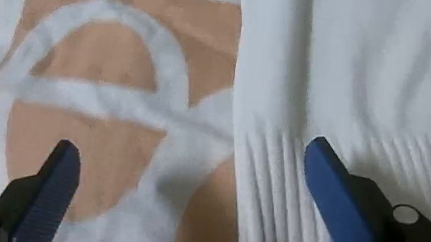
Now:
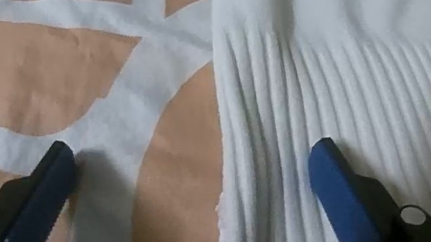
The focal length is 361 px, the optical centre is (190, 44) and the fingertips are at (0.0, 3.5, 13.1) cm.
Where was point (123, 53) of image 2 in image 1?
[150, 146]
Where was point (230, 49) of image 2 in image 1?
[249, 152]
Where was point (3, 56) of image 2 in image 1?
[34, 141]
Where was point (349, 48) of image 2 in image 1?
[358, 146]
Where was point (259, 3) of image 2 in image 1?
[277, 100]
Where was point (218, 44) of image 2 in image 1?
[239, 145]
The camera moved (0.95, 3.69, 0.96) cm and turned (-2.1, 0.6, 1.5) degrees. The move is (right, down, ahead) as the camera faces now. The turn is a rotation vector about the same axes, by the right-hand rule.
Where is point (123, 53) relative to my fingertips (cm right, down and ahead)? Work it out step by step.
In image 1: (150, 146)
Lens distortion: small
With the camera's turn undone = (150, 146) rotated by (2.1, -0.6, -1.5) degrees = (149, 133)
Shift in y = 133 − 53 = 80 px
Pixels from centre = 133 − 44 = 89 px
Depth = (focal length × move down − pixels from centre × move ahead) / shift = (361 × 3.69 − 89 × 0.96) / 80 = (1332.09 − 85.44) / 80 = 1246.65 / 80 = 15.6 cm
Right of the camera = (x − centre x) × depth / focal length = (123 − 190) × 15.6 / 361 = -2.9 cm
Down from the camera = (y − centre y) × depth / focal length = (53 − 44) × 15.6 / 361 = 0.4 cm
Offset = (right, down, depth) − fingertips = (-2.9, 0.4, 15.6) − (0.0, 3.5, 13.1) = (-2.9, -3.1, 2.5) cm
Between the fingers? no
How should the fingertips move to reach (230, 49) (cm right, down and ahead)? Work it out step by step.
In image 1: (249, 152)
Lens distortion: small
With the camera's turn undone = (249, 152) rotated by (2.1, -0.6, -1.5) degrees = (247, 136)
Shift in y = 136 − 49 = 87 px
Pixels from centre = 136 − 44 = 92 px
Depth = (focal length × move down − pixels from centre × move ahead) / shift = (361 × 3.69 − 92 × 0.96) / 87 = (1332.09 − 88.32) / 87 = 1243.77 / 87 = 14.3 cm
Right of the camera = (x − centre x) × depth / focal length = (230 − 190) × 14.3 / 361 = 1.6 cm
Down from the camera = (y − centre y) × depth / focal length = (49 − 44) × 14.3 / 361 = 0.2 cm
Offset = (right, down, depth) − fingertips = (1.6, 0.2, 14.3) − (0.0, 3.5, 13.1) = (1.6, -3.3, 1.2) cm
Between the fingers? no
